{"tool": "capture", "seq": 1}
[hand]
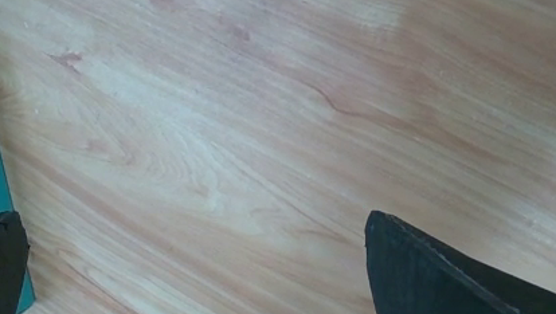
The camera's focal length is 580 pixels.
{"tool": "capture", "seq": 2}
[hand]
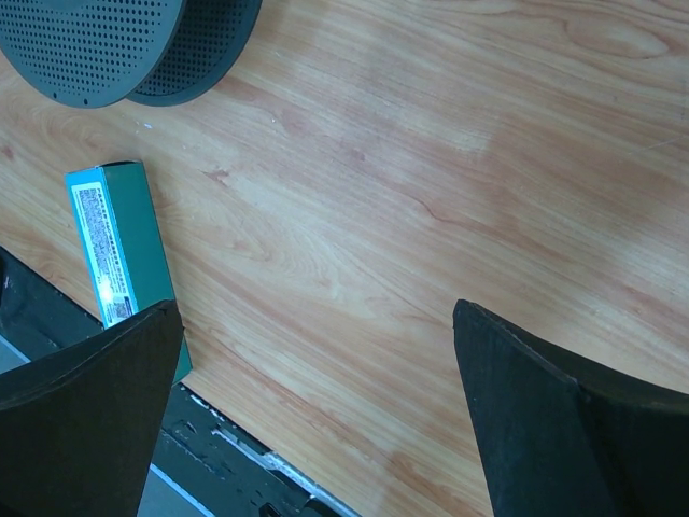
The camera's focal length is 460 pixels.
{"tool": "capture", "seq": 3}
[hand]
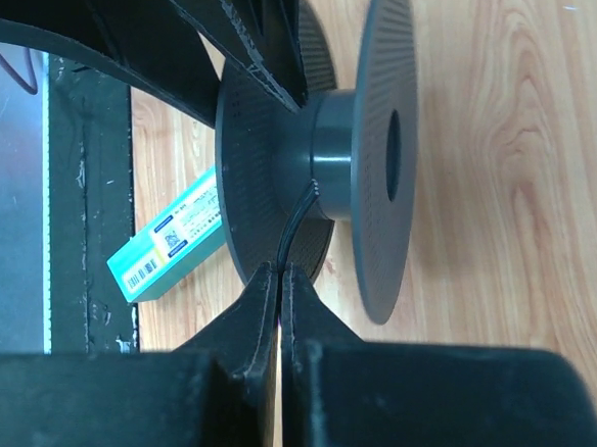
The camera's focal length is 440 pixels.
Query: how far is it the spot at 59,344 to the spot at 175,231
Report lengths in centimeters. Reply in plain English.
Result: The distance from the spot at 59,344 to the spot at 175,231 is 21.4 centimeters.
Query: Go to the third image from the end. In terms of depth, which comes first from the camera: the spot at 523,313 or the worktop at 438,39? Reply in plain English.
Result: Between the worktop at 438,39 and the spot at 523,313, the nearer to the camera turns out to be the spot at 523,313.
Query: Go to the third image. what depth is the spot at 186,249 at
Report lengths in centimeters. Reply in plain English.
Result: The picture puts the spot at 186,249 at a depth of 38.0 centimeters.
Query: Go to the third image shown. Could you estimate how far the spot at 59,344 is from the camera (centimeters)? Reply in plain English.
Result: Measured from the camera, the spot at 59,344 is 46.7 centimeters away.
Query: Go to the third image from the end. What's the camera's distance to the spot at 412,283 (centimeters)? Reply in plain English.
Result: The z-distance from the camera to the spot at 412,283 is 12.0 centimeters.
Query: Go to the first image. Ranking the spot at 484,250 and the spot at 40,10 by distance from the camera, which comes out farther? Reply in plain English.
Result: Comparing how far the spot at 484,250 and the spot at 40,10 are from the camera, the farther is the spot at 40,10.
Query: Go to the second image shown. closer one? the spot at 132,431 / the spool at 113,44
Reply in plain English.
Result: From the camera's viewpoint, the closer of the spot at 132,431 and the spool at 113,44 is the spot at 132,431.
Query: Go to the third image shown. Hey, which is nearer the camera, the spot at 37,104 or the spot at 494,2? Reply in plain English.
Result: Measured from the camera, the closer of the spot at 37,104 and the spot at 494,2 is the spot at 494,2.
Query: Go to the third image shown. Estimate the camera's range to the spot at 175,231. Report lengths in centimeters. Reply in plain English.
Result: The camera is separated from the spot at 175,231 by 38.5 centimeters.
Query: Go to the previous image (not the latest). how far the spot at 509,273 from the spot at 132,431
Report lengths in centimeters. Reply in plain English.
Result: The spot at 132,431 lies at a distance from the spot at 509,273 of about 21.6 centimeters.
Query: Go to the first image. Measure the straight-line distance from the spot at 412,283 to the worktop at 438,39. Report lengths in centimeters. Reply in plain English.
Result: The spot at 412,283 and the worktop at 438,39 sit about 16.5 centimeters from each other.
